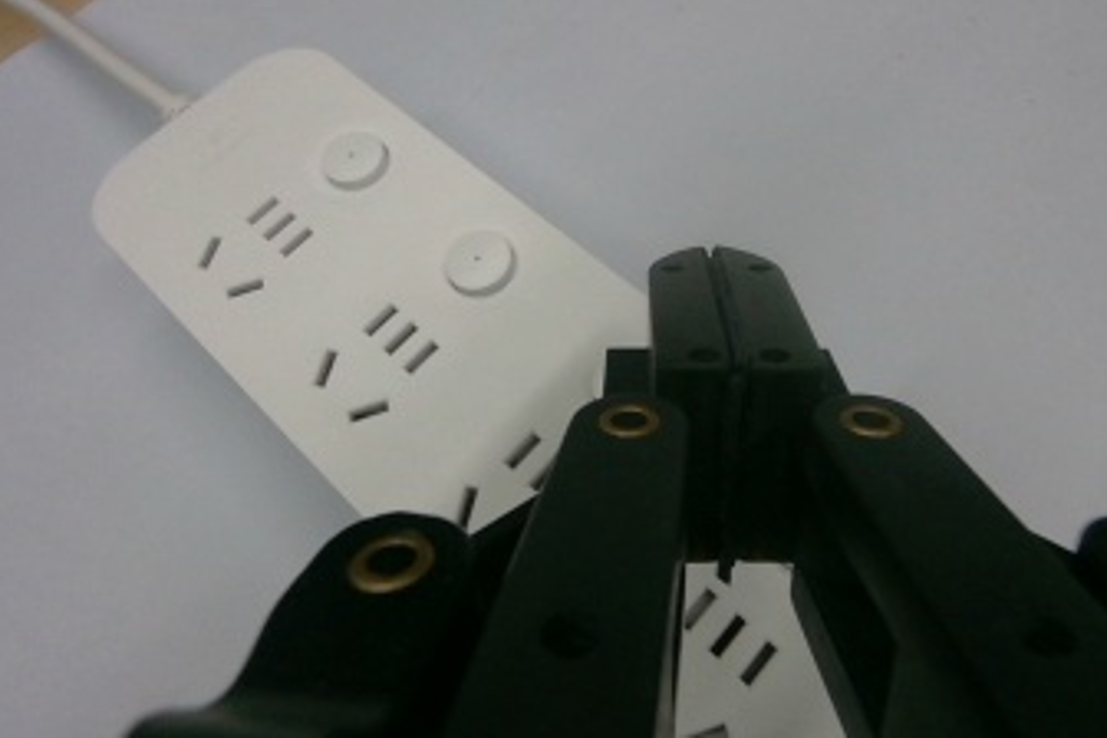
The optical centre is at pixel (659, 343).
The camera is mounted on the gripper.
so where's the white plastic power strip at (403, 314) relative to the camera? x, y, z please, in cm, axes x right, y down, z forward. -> (-5.3, -0.6, 14.8)
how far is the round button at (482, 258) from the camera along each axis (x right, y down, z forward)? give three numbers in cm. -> (-3.7, -1.8, 15.0)
